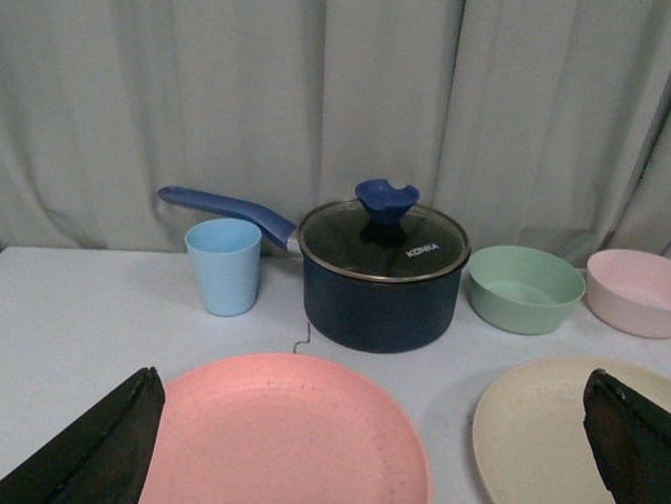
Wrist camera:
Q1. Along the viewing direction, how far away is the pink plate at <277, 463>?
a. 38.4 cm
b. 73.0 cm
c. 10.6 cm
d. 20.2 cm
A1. a

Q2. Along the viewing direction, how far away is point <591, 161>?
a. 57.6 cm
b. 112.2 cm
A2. a

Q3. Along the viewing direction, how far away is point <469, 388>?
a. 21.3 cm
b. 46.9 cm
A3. b

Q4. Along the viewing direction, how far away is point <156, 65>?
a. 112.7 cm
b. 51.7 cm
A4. b

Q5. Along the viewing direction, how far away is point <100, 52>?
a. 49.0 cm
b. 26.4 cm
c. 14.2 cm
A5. a

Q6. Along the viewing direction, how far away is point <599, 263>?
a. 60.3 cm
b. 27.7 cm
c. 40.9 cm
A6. a

